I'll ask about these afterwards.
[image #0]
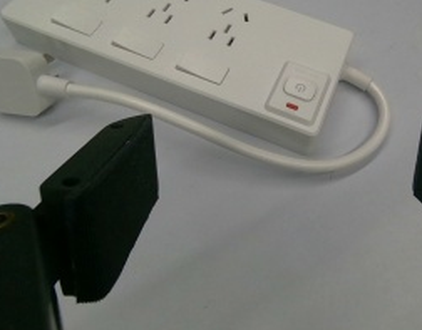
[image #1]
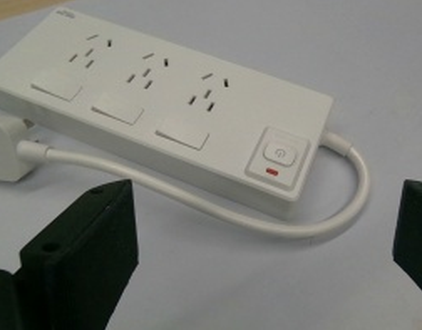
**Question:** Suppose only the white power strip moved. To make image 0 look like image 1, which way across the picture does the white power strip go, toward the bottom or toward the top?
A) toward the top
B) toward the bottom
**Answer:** B

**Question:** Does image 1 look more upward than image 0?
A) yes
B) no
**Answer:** A

